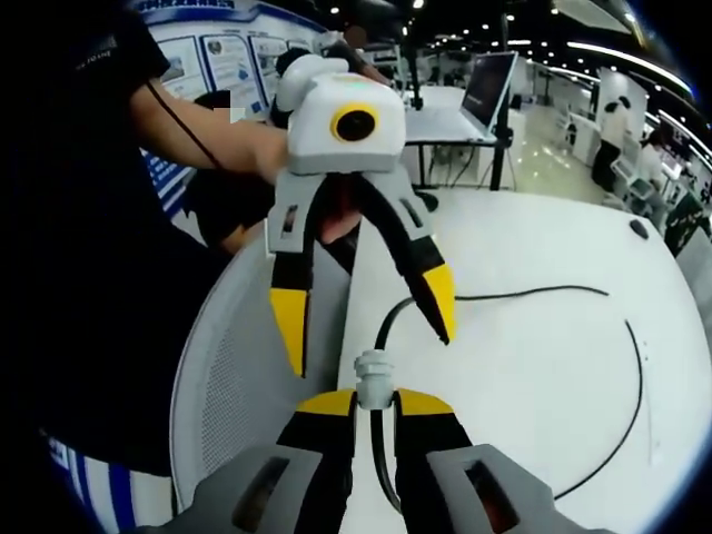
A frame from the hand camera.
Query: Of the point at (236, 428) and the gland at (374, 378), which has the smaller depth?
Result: the gland at (374, 378)
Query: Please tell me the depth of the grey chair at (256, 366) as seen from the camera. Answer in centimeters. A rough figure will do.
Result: about 24 centimeters
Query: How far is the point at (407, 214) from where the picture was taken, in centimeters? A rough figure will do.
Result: about 15 centimeters
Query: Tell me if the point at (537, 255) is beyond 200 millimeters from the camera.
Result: yes
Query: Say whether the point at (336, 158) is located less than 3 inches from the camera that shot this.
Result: no
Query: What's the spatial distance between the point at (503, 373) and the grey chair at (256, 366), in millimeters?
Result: about 320 millimeters
